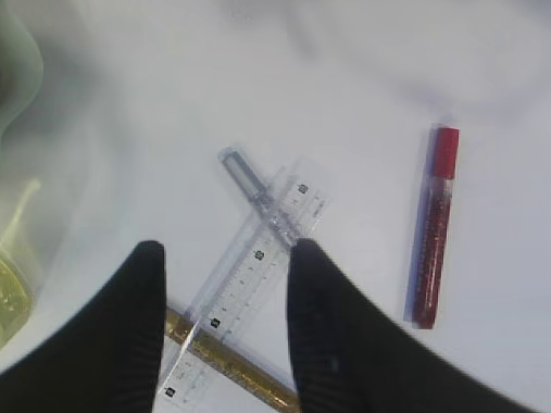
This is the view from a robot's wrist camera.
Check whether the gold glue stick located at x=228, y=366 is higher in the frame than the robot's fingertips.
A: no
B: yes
A: no
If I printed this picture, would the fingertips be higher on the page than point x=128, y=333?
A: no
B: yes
B: yes
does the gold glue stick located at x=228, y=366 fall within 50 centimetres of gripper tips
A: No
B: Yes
B: Yes
